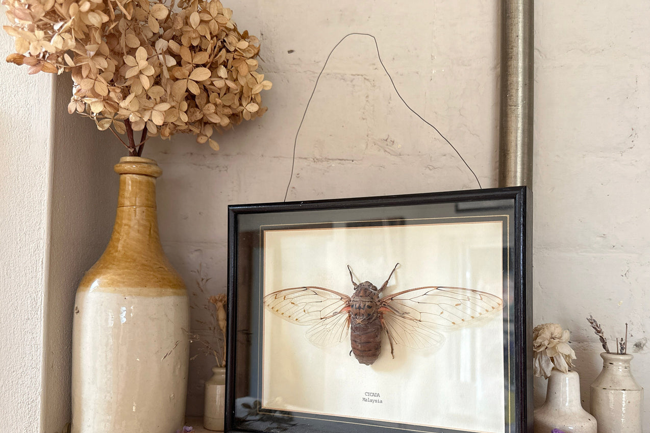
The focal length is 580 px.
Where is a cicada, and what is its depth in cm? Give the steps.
Location: (381, 314)
Endpoints: (271, 309), (503, 305)
Apparent size = sqrt((503 - 271)^2 + (309 - 305)^2) = 232 px
Physical size: about 19.7 cm
Distance from the camera = focal length * physical size / apparent size = 580 * 19.7 / 232 = 49.2 cm
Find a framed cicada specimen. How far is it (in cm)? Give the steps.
Location: (385, 327)
Endpoints: (230, 304), (524, 349)
Apparent size = sqrt((524 - 230)^2 + (349 - 304)^2) = 297 px
Physical size: about 25.2 cm
Distance from the camera = focal length * physical size / apparent size = 580 * 25.2 / 297 = 49.2 cm
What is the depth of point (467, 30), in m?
0.594
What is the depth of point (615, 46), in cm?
57.5
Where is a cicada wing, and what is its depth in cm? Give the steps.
Location: (442, 306)
Endpoints: (379, 306), (503, 304)
Apparent size = sqrt((503 - 379)^2 + (306 - 304)^2) = 124 px
Physical size: about 10.1 cm
Distance from the camera = focal length * physical size / apparent size = 580 * 10.1 / 124 = 47.2 cm
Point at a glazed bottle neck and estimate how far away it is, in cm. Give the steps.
Location: (136, 208)
Endpoints: (135, 251), (138, 157)
Apparent size = sqrt((138 - 135)^2 + (251 - 157)^2) = 94 px
Physical size: about 8.5 cm
Distance from the camera = focal length * physical size / apparent size = 580 * 8.5 / 94 = 52.4 cm
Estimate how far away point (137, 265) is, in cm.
50.5
